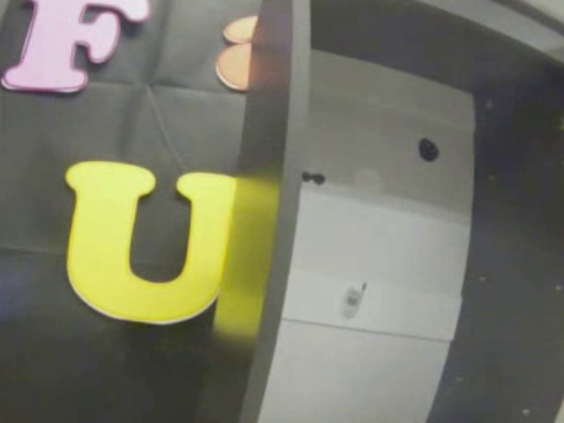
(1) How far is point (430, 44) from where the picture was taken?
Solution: 59.0 cm.
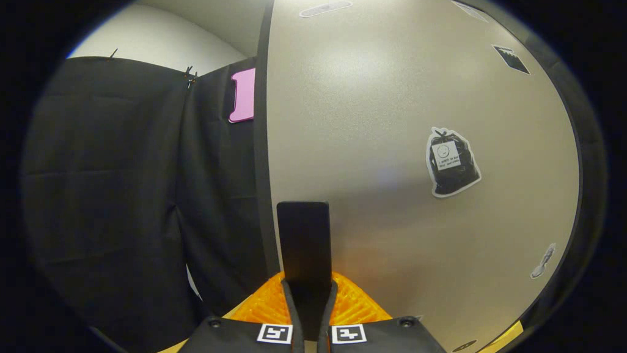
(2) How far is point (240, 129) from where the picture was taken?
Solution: 83.0 cm.
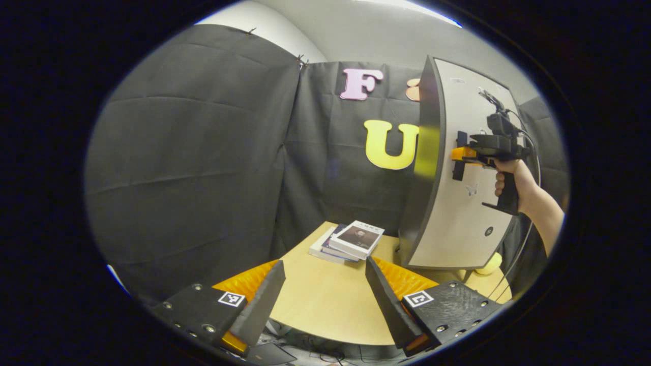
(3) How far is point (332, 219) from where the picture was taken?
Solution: 107.1 cm.
